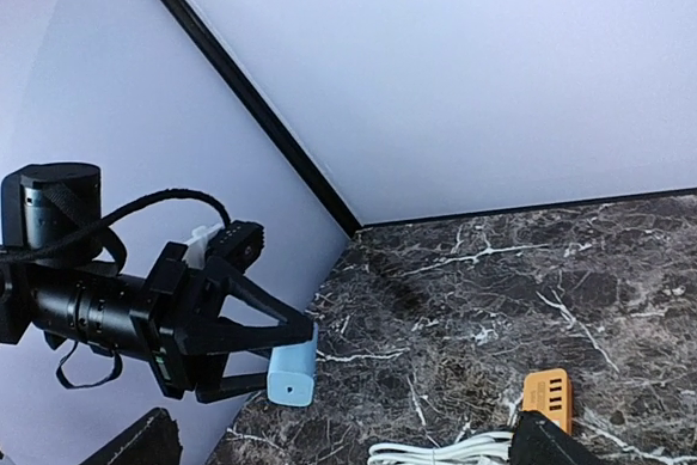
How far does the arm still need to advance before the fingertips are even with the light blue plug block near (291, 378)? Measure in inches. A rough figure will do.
4 inches
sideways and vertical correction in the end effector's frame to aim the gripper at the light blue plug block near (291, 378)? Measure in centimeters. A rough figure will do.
Left: 3 centimeters, then down: 9 centimeters
